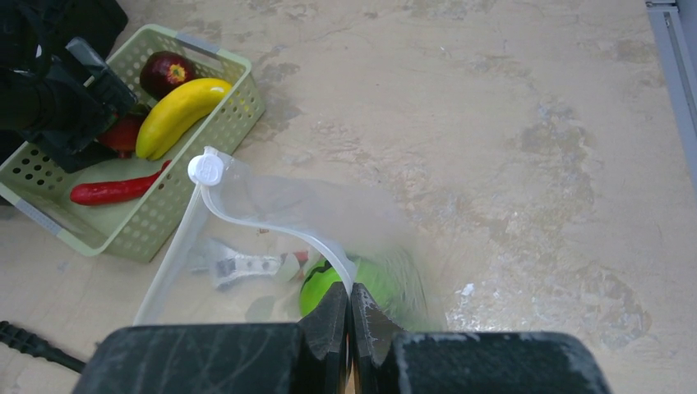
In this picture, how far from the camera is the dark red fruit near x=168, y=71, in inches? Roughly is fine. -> Approximately 19 in.
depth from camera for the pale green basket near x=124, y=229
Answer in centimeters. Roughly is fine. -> Approximately 39 cm.
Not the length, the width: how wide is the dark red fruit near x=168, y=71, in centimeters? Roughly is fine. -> Approximately 8 cm.
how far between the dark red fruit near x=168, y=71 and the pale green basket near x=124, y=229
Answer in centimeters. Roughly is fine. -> Approximately 23 cm.
